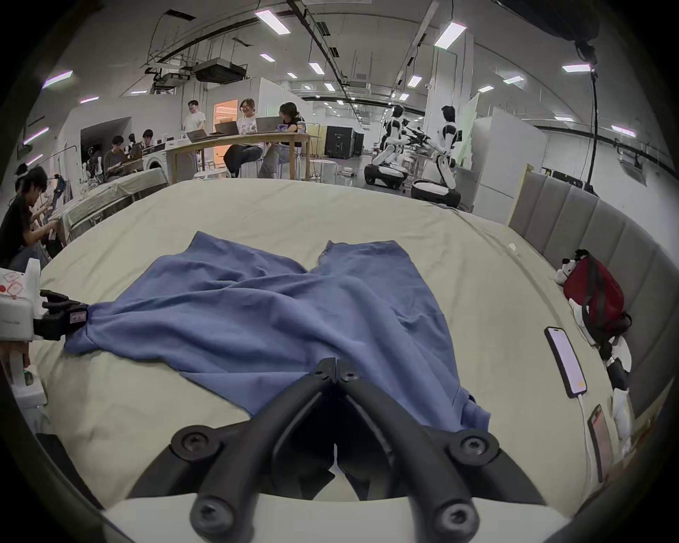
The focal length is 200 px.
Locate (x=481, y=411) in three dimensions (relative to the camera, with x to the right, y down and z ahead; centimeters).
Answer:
(14.2, 14.0, 13.6)

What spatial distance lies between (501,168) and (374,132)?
6.056 metres

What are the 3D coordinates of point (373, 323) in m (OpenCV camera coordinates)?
(0.037, 0.056, 0.210)

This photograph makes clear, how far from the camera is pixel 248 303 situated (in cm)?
21.7

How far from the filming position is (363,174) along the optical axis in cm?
423.6

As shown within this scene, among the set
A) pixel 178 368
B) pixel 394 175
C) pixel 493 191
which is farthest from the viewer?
pixel 394 175

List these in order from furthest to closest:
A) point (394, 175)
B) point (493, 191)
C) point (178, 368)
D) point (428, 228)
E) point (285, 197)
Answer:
point (394, 175) → point (493, 191) → point (285, 197) → point (428, 228) → point (178, 368)

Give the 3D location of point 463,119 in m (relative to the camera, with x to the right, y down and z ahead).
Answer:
(2.107, -2.585, 2.337)

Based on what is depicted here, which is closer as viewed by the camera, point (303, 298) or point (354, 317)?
point (354, 317)

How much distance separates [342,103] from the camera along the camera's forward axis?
6030mm

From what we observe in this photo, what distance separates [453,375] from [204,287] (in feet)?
1.121

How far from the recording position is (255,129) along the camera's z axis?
177.6cm

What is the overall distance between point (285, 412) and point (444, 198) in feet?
9.433

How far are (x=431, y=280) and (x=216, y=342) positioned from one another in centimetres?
34.2

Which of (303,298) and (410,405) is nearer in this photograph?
(410,405)

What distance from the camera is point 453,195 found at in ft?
7.601

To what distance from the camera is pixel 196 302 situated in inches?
8.38

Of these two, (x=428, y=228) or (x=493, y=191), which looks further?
(x=493, y=191)

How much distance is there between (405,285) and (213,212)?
0.545 metres

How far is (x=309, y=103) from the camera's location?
6.106m

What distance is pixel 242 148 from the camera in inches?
81.79

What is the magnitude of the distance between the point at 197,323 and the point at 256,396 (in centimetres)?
11.1

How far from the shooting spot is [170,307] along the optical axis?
7.96 inches
